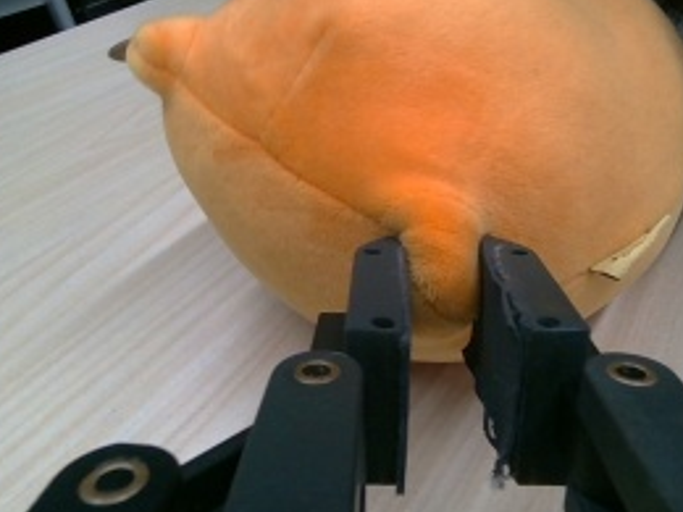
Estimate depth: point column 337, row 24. 10 centimetres
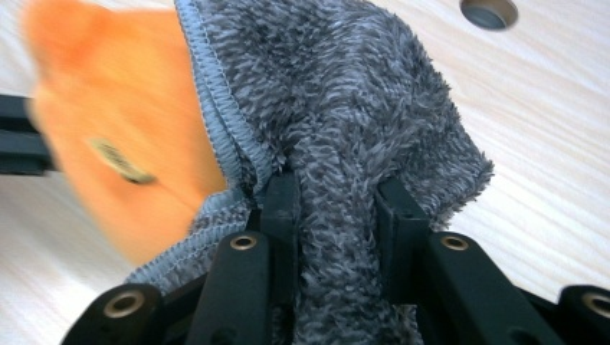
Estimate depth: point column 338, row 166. 9 centimetres
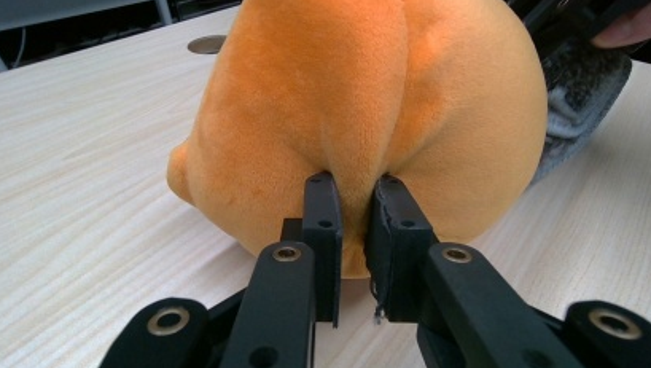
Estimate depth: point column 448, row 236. 12 centimetres
